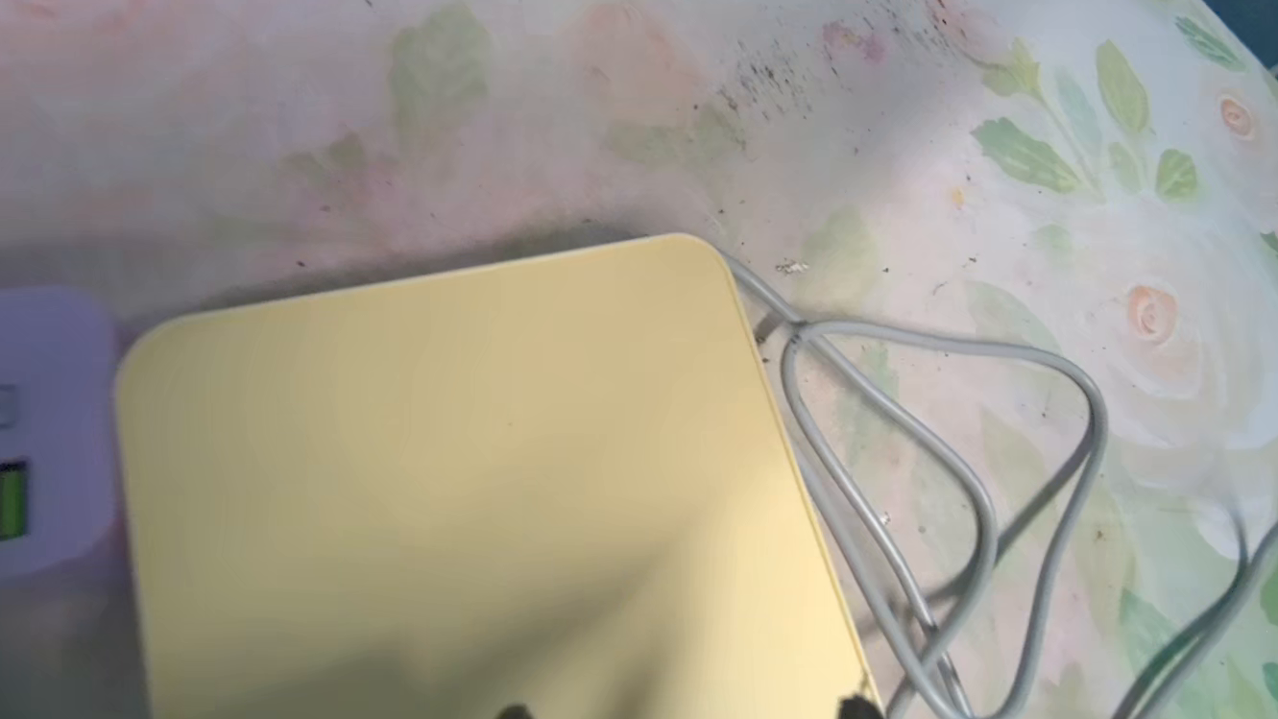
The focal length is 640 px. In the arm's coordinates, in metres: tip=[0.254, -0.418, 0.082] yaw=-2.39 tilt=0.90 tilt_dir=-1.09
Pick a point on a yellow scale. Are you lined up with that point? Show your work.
Yellow scale: pixel (467, 497)
Where the gripper would land if lowered vertically: (637, 693)
Error right in the image: about -0.034 m
Error up in the image: about 0.032 m
Image right, in the arm's axes = (cos(yaw), sin(yaw)) = (cos(-2.39), sin(-2.39)) = (-0.731, -0.683)
Image up, in the arm's axes = (-sin(yaw), cos(yaw)) = (0.683, -0.731)
Move = error right * image right + error up * image up = -0.034 * (-0.731, -0.683) + 0.032 * (0.683, -0.731) = (0.047, 0.000) m
Target = tip + move = (0.254, -0.418) + (0.047, 0.000) = (0.301, -0.418) m
Length of the move = sqrt(0.047^2 + 0.000^2) = 0.047 m
Lined up (within 0.02 m)? 0.047 >= 0.02, so no
